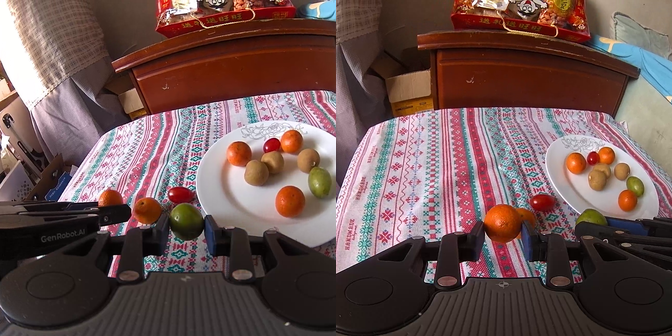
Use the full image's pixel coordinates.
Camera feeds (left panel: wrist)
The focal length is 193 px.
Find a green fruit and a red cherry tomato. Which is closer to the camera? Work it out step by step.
Green fruit: at (186, 220), depth ≈ 13.6 cm
Red cherry tomato: at (179, 194), depth ≈ 22.1 cm
Comparison: 13.6 < 22.1
Answer: green fruit
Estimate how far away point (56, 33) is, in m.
0.363
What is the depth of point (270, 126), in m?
0.265
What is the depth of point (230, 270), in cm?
6.0
